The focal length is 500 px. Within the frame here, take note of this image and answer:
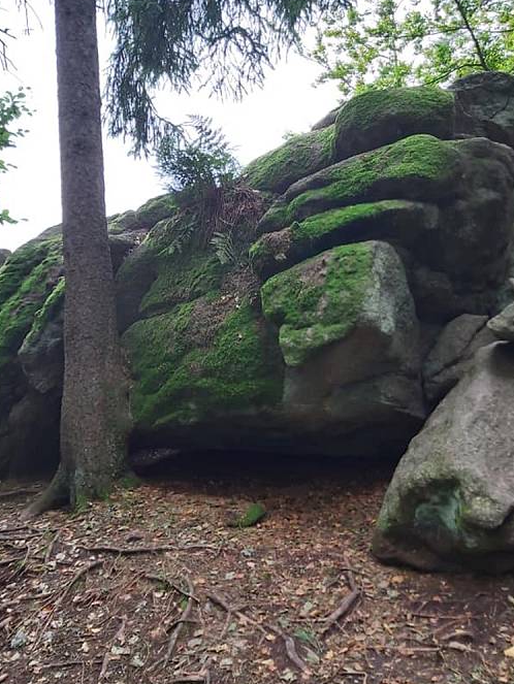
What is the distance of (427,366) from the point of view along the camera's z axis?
5.59 meters

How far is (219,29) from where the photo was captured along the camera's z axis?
7839mm

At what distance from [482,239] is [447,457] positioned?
294 cm

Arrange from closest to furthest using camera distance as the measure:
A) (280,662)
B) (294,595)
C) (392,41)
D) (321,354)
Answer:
(280,662)
(294,595)
(321,354)
(392,41)

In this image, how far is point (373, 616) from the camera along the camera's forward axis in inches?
144

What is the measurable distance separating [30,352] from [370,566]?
17.7 ft

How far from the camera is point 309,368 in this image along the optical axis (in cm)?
525

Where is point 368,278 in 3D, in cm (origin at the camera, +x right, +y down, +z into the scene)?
(112, -64, 499)

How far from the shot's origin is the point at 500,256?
19.7 ft

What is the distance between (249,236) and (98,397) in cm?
291

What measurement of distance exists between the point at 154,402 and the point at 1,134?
6.07 meters

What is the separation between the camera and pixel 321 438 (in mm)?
5872

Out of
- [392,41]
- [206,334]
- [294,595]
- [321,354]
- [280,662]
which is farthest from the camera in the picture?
[392,41]

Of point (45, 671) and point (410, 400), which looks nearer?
point (45, 671)

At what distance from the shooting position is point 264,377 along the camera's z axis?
570cm

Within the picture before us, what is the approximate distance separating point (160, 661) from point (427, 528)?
89.5 inches

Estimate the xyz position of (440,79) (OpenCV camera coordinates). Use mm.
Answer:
(5129, -7313, 14124)

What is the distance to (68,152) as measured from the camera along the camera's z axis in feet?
21.8

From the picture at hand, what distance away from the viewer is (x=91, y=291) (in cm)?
648

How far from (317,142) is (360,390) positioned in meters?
3.85

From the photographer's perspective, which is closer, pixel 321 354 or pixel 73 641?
pixel 73 641

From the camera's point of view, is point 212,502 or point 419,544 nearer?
point 419,544

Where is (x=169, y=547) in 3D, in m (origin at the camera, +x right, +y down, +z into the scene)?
(-0.83, 1.96, 4.70)
